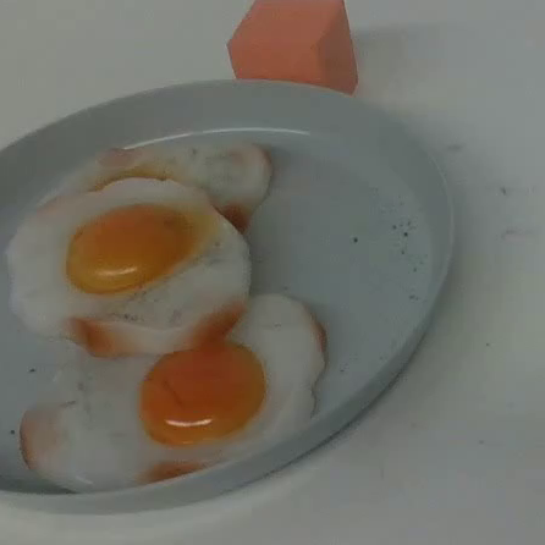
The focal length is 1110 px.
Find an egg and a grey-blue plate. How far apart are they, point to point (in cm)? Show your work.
Egg: pixel (138, 419), depth: about 30.3 cm
Grey-blue plate: pixel (350, 232), depth: about 35.6 cm
Offset across the image: about 7.8 cm
Depth offset = 35.6 - 30.3 = 5.3 cm
Straight-line distance = sqrt(offset across the image^2 + depth offset^2) = sqrt(7.8^2 + 5.3^2) = 9.4 cm
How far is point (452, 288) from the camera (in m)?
0.335
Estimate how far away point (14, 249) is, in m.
0.346
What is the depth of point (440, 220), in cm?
33.9
